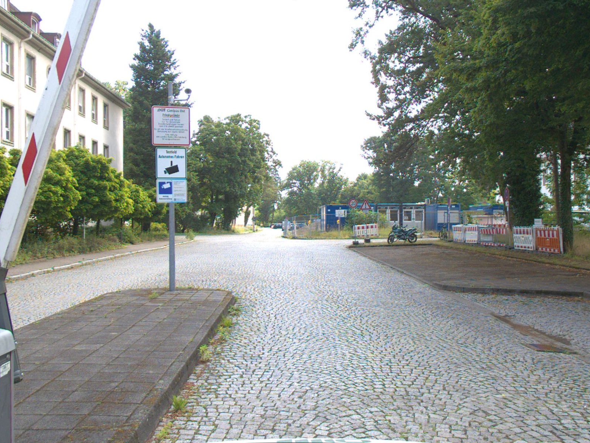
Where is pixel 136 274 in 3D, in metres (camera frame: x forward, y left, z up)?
(18.07, 4.80, -1.52)

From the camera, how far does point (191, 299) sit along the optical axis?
34.5ft

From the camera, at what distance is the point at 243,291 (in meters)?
13.3

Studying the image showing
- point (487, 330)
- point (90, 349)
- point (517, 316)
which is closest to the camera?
point (90, 349)

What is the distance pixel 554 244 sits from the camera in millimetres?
24341

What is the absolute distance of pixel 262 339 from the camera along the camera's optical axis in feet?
26.4

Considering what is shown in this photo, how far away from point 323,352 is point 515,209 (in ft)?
103

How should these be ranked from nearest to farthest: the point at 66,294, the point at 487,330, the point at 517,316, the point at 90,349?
the point at 90,349 → the point at 487,330 → the point at 517,316 → the point at 66,294

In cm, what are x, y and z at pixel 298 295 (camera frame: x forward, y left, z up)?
(1281, -7, -153)

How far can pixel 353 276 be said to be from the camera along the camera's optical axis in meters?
18.3

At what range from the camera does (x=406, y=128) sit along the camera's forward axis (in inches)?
1649

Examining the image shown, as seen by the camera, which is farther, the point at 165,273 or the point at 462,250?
the point at 462,250

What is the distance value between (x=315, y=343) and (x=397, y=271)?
13.1m

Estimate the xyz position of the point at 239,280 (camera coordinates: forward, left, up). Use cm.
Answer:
(1602, 149, -149)

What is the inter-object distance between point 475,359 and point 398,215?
51.5 metres

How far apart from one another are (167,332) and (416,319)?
454cm

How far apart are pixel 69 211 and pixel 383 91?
2162 cm

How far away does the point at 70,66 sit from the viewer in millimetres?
2834

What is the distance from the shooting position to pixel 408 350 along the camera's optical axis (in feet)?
24.6

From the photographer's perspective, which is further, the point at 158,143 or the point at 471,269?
the point at 471,269

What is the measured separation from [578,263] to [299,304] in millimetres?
12847

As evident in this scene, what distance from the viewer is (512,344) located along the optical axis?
27.4 ft

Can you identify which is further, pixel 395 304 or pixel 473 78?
pixel 473 78
